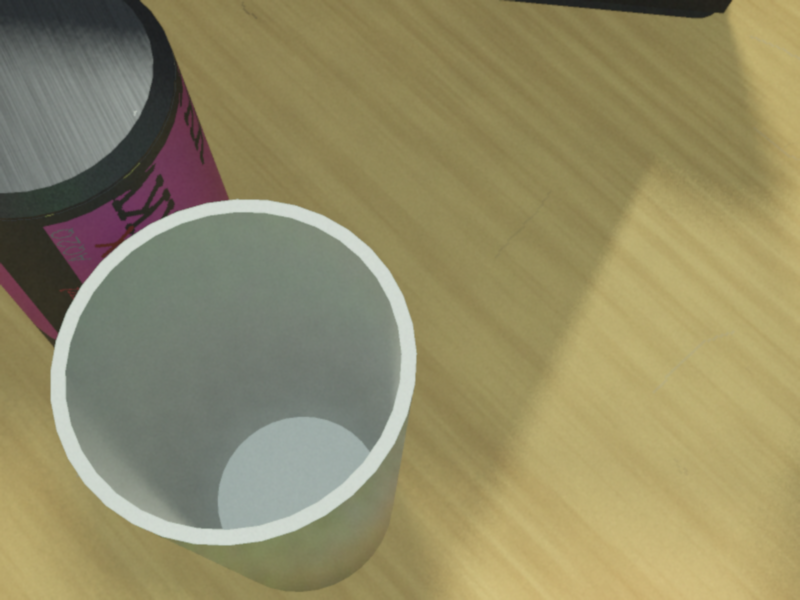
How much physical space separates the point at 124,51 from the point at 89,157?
0.091 ft

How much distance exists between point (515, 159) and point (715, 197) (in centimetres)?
6.4

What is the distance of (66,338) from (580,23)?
0.757ft

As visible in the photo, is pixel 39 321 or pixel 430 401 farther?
pixel 430 401

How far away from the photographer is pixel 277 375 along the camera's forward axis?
34.3 cm

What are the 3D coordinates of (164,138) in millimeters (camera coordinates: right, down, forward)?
(-53, -36, 279)

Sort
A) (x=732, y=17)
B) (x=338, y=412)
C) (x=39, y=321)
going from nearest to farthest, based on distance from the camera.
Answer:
(x=39, y=321)
(x=338, y=412)
(x=732, y=17)

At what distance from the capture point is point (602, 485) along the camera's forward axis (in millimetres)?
358

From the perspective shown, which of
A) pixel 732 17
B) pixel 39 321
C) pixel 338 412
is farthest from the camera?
pixel 732 17

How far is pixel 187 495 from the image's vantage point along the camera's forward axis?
12.95 inches

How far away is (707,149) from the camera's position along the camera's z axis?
0.400 m

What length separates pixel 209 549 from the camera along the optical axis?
25.3 cm

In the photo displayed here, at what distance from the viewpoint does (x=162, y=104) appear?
0.277 m

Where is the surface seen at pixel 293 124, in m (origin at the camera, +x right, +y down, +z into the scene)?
(-0.035, -0.058, 0.413)

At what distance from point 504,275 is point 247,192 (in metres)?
0.088

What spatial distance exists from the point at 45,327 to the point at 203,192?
0.063m

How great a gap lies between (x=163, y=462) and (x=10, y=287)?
0.059 metres

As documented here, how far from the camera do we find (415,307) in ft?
1.259

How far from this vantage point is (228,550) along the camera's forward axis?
253 millimetres

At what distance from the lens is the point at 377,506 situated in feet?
0.949

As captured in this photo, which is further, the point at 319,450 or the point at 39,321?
the point at 319,450

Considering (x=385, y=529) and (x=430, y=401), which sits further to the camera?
(x=430, y=401)

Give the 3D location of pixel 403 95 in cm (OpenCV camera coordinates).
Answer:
(0.1, -6.8, 41.5)
